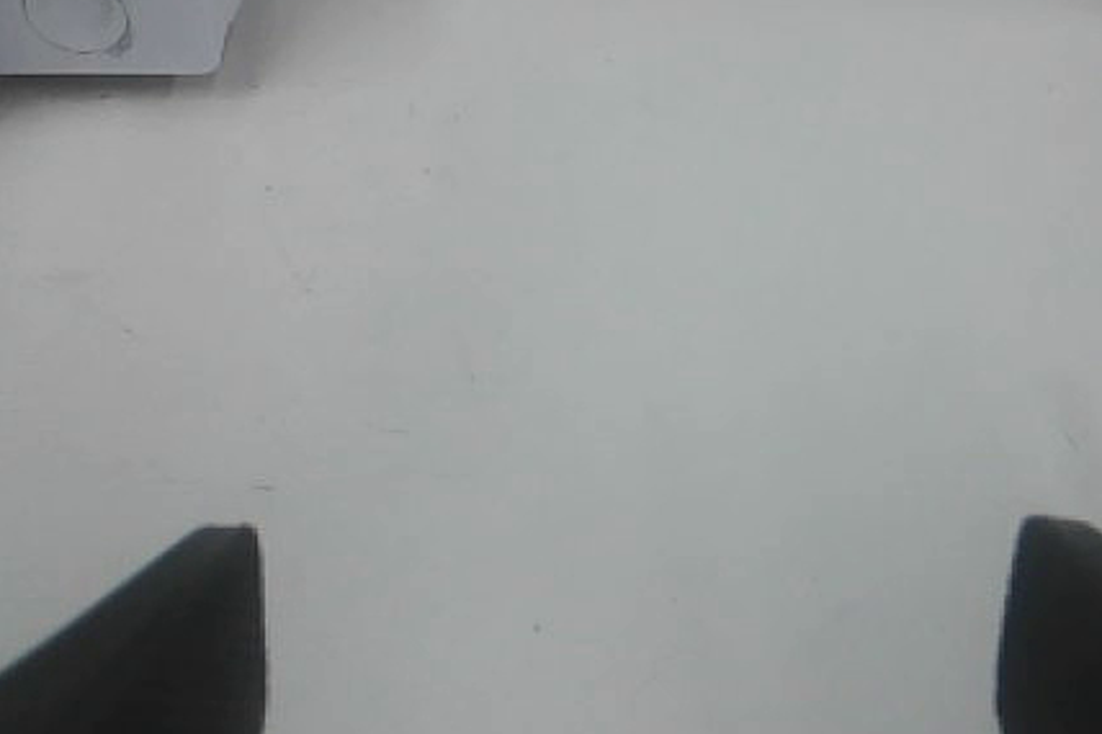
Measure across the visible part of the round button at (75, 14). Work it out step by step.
Actual size ≈ 3.6 cm
Opposite edges: (27, 14), (127, 14)
Size in pixels = 127 − 27 = 100 px
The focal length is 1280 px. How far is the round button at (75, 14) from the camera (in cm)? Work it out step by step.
Distance from the camera = focal length × actual size / size in pixels = 1280 × 3.6 / 100 = 46.1 cm
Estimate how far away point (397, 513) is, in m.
0.400
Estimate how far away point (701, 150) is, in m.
0.516
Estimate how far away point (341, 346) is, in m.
0.441
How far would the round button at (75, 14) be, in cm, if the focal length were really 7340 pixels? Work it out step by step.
Distance from the camera = focal length × actual size / size in pixels = 7340 × 3.6 / 100 = 264.2 cm
